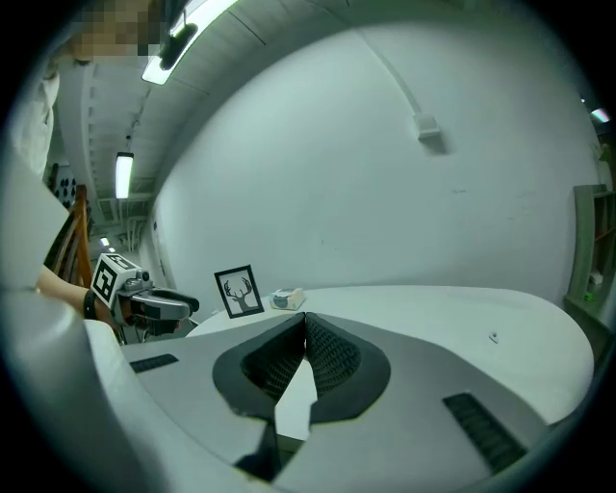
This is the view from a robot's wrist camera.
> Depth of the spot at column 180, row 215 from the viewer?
Its depth is about 1.312 m.
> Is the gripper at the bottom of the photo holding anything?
No, its jaws don't appear to be holding anything.
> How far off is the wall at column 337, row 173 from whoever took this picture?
0.565 m.
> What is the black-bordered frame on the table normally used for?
It is normally used to display a picture or photo.
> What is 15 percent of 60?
15 percent of 60 is 9.
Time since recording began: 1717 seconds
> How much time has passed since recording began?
1717 seconds have passed since recording began.
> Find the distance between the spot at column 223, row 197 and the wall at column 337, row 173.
Roughly 0.784 m.
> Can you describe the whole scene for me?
A gripper points toward a white table with rounded edges that stands against a plain, pale wall. A framed picture of a deer's head and a small light-colored item sit on the table. On the left, a person has a device with a black-and-white marker at their hand, and bright lights hang from the ceiling.
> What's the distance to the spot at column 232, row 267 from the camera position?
Looks like 0.970 m.
